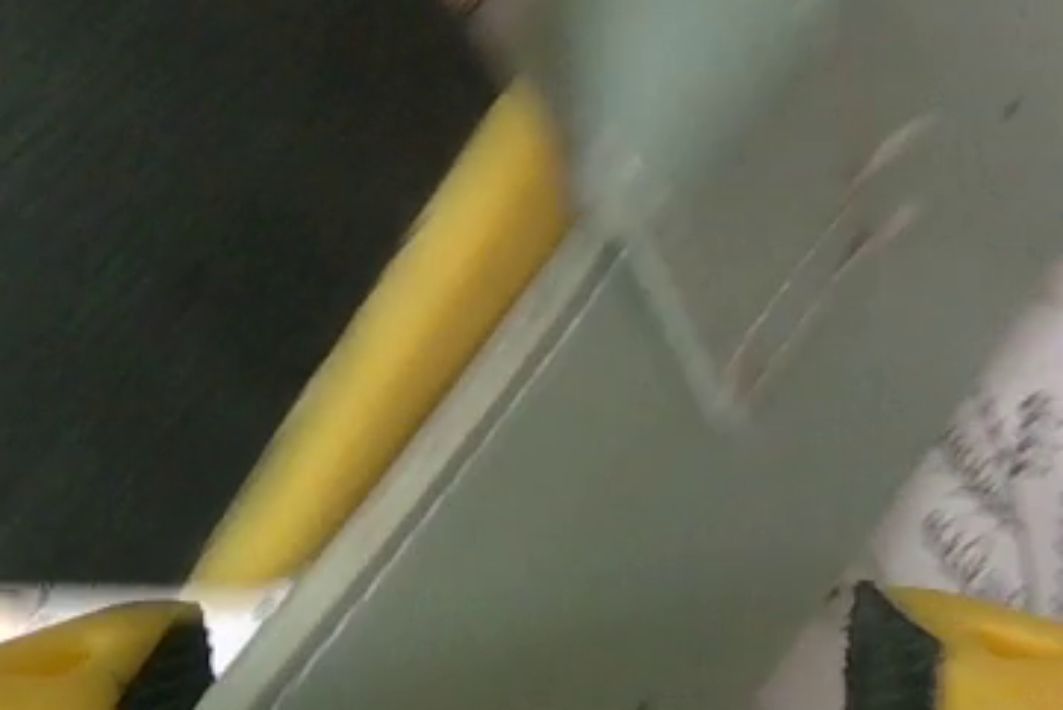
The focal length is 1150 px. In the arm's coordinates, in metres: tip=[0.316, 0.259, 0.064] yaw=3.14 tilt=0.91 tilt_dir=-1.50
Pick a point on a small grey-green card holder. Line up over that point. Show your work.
Small grey-green card holder: pixel (840, 139)
Spot straight below the gripper: (532, 649)
Error right in the picture ~ 0.027 m
Error up in the picture ~ 0.036 m
Picture right, in the arm's axes = (cos(yaw), sin(yaw)) = (cos(3.14), sin(3.14)) = (-1.000, 0.002)
Picture up, in the arm's axes = (-sin(yaw), cos(yaw)) = (-0.002, -1.000)
Move = error right * picture right + error up * picture up = 0.027 * (-1.000, 0.002) + 0.036 * (-0.002, -1.000) = (-0.027, -0.036) m
New position = tip + move = (0.316, 0.259) + (-0.027, -0.036) = (0.289, 0.223) m
Distance to move = sqrt((-0.027)**2 + (-0.036)**2) = 0.045 m
Lined up to begin with (within 0.02 m)? 0.045 >= 0.02, so no
